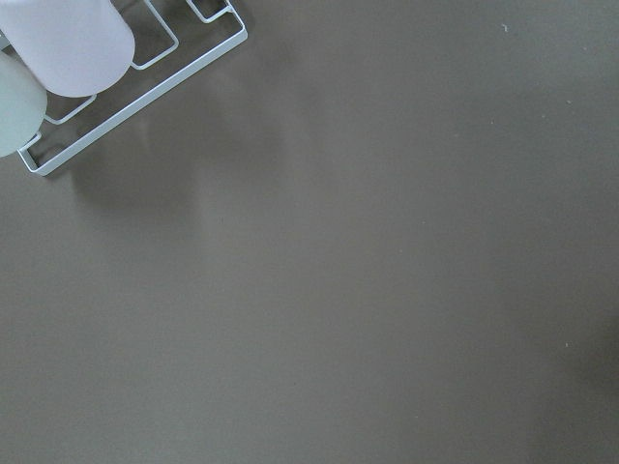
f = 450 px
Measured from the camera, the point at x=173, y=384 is 38 centimeters away.
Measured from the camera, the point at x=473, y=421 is 36 centimeters away.
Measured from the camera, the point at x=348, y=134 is 39 centimeters away.
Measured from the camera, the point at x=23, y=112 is 30 centimeters away.
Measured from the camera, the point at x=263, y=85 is 40 centimeters away.
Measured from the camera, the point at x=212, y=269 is 38 centimeters away.
